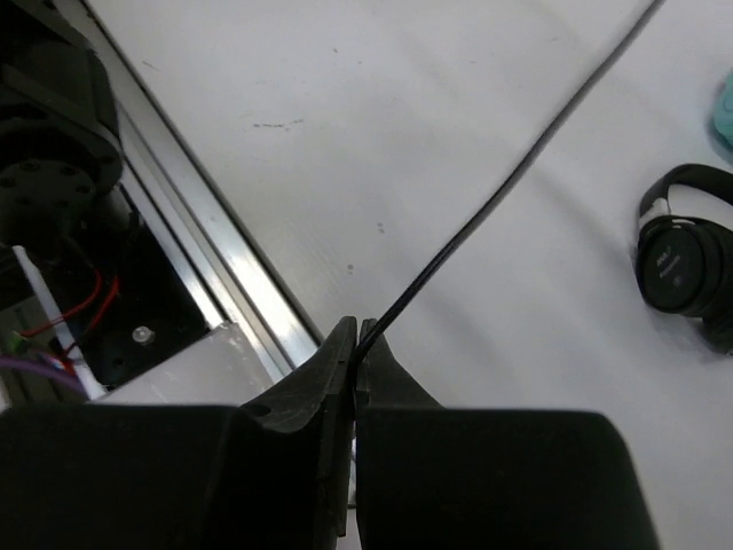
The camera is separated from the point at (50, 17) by 8.0 in.
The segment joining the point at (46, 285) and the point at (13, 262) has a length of 1.3 in.
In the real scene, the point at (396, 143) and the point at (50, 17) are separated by 9.4 in, point to point.
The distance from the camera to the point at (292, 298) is 12.2 in.
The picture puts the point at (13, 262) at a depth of 11.3 in.
